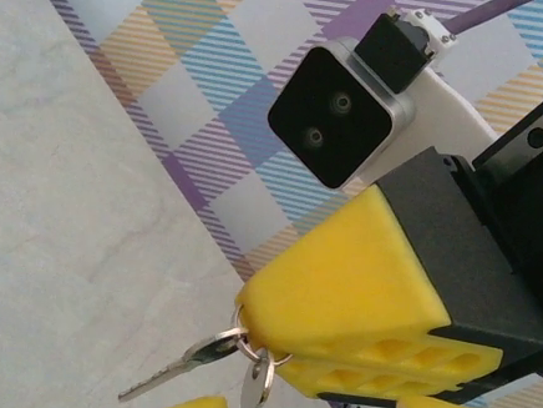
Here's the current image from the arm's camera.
Distance, the surface at (153, 337) to the surface at (349, 352), in cm? Roughly is fine. Write numbers in words. Forty centimetres.
ok so the surface at (153, 337) and the surface at (349, 352), which one is further away from the camera in this shot The surface at (153, 337).
Depth reading at the surface at (374, 357), in cm? Roughly is fine. Write numbers in words. Ten centimetres.
